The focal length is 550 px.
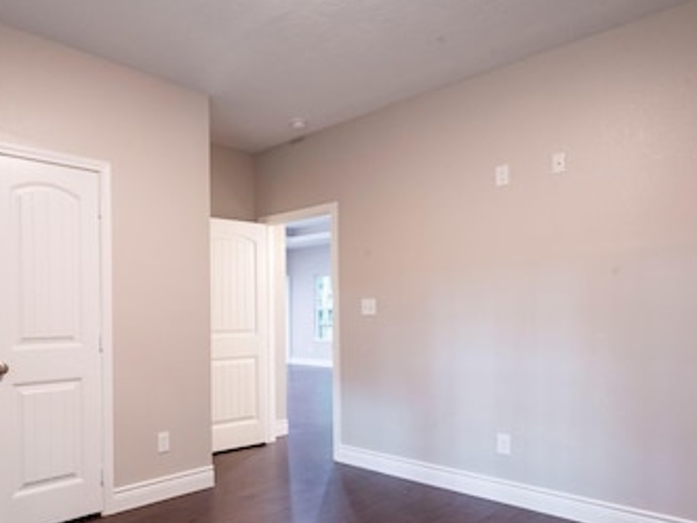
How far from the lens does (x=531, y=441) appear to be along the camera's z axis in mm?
3545

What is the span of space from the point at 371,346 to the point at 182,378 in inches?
59.1

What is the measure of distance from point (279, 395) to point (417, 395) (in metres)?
1.69

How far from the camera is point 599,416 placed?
11.0ft

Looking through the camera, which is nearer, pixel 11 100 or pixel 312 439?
pixel 11 100

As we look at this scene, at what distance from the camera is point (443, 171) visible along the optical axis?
3982 mm

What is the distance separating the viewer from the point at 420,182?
13.4ft

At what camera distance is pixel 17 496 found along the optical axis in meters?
2.64

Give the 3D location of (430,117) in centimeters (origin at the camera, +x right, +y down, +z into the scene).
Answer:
(53, -102, 406)

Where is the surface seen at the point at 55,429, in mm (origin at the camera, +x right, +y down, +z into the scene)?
(-1659, 949, 2826)

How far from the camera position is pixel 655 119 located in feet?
10.6

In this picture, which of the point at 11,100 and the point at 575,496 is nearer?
the point at 11,100

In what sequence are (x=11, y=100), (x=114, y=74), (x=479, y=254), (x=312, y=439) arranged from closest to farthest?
(x=11, y=100) < (x=114, y=74) < (x=479, y=254) < (x=312, y=439)

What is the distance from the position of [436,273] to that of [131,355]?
214 centimetres

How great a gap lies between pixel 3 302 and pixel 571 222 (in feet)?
10.6

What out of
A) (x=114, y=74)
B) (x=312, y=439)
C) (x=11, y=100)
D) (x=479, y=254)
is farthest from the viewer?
(x=312, y=439)

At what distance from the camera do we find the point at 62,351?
9.42ft

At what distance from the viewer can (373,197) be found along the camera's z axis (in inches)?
171

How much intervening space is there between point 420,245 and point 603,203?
1165mm

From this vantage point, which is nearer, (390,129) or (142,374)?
(142,374)

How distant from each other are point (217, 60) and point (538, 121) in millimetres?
1990

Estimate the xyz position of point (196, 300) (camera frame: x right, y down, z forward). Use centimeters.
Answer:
(-107, 27, 365)

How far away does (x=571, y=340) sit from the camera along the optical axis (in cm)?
345
